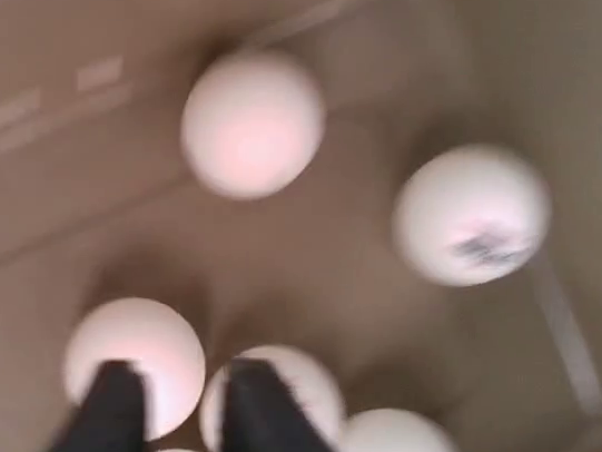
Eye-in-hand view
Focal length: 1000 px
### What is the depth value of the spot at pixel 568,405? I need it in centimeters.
About 33.7 centimeters.

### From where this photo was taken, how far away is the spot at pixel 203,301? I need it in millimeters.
Approximately 300 millimeters.

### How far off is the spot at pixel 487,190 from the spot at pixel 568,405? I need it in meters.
approx 0.088 meters

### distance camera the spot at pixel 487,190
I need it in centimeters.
28.9 centimeters from the camera.

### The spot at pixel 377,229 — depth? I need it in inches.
The depth is 12.5 inches.

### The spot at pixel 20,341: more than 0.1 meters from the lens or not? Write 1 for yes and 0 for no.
1

